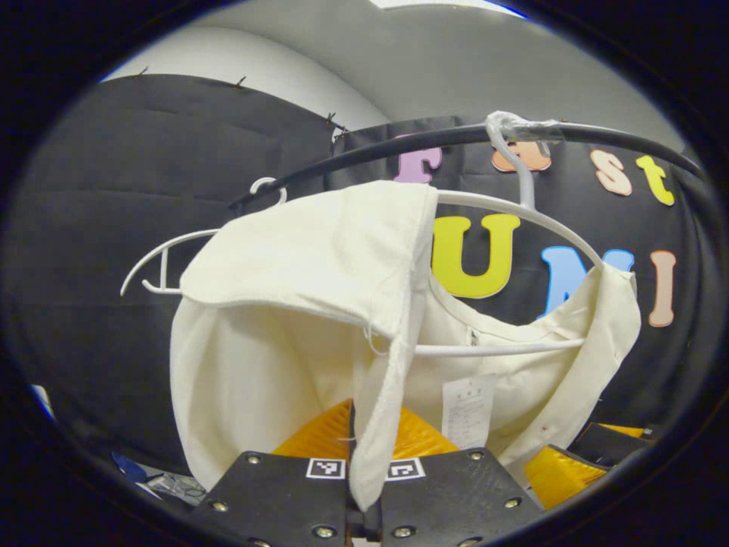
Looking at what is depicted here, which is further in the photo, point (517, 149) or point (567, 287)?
point (517, 149)

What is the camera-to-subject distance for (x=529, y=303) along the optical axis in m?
0.662

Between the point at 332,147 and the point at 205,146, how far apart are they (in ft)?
2.667

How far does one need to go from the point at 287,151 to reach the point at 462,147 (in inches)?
33.76

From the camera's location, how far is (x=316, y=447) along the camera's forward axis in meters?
0.080

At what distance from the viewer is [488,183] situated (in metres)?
0.804

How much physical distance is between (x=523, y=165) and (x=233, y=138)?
1179mm

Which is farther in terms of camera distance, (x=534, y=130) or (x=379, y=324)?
(x=534, y=130)

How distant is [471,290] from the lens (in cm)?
76.5

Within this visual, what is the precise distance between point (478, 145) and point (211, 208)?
3.741 ft

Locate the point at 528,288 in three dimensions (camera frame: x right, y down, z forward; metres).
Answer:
(0.542, 0.053, 0.671)

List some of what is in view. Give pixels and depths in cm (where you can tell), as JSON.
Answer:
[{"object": "black rail", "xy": [408, 141], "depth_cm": 19.9}, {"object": "cream shirt", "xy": [302, 304], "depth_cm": 8.2}, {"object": "white hanger", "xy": [526, 209]}]

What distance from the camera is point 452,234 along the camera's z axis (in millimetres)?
809

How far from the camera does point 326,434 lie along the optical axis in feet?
0.305

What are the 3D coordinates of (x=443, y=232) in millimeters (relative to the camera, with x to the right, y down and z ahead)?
(281, -169, 826)

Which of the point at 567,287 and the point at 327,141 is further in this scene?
the point at 327,141

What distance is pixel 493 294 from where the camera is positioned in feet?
2.402

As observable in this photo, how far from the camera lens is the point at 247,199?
15.95 inches
